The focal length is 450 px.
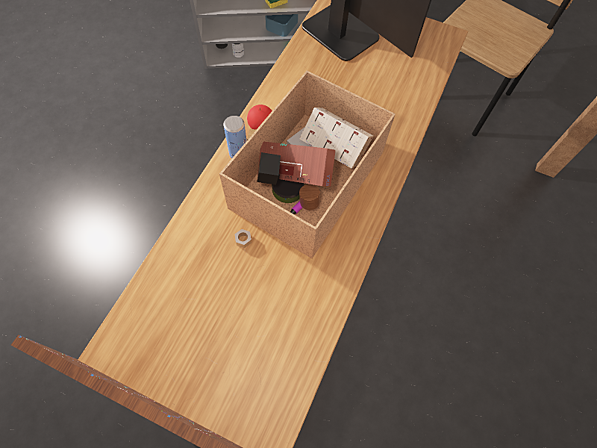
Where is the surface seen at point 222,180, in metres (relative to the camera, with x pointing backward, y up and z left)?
(-1.057, 0.102, 0.177)

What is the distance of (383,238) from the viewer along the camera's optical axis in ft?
7.16

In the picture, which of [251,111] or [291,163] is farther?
[251,111]

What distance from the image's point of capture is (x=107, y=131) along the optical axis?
2.42 metres

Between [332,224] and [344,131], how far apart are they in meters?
0.23

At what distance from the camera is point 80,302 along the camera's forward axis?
6.593 feet

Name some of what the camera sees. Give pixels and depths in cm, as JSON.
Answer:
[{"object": "nut", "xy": [242, 234], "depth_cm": 114.8}, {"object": "can", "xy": [234, 134], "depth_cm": 114.6}, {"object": "block", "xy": [269, 168], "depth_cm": 107.3}, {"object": "cylinder", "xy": [309, 196], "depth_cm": 113.4}]

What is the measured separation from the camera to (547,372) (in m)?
1.92

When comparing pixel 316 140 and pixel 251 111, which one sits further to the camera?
pixel 251 111

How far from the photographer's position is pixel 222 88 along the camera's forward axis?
257.0cm

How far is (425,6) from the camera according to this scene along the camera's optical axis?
116.3cm

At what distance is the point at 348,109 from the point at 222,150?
36.6 centimetres

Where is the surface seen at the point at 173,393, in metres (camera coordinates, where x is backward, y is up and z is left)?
(-0.987, -0.370, 0.272)

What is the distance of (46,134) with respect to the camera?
2.40 metres

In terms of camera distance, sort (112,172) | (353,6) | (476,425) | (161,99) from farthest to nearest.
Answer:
1. (161,99)
2. (112,172)
3. (476,425)
4. (353,6)

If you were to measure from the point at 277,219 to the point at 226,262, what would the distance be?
0.591 ft

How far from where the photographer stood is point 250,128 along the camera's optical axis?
1.31m

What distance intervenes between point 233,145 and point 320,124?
23.4cm
